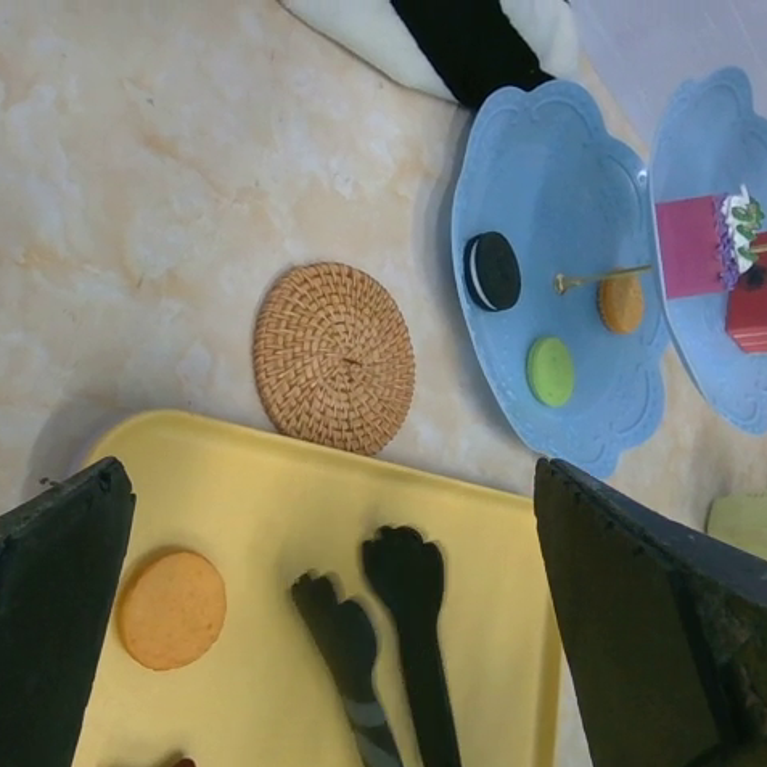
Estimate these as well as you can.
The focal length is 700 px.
The horizontal offset in the image from the tool tip to the pink cake slice near column 687, row 217 is 17 cm right.
The fingertips would draw level with the pink cake slice near column 687, row 217 after a forward move of 19 cm.
With respect to the fingers, the black sandwich cookie near column 492, row 280 is located on the right.
Relative to the jaws, the side-to-side position of the orange cookie near column 171, row 611 is 6 cm left.
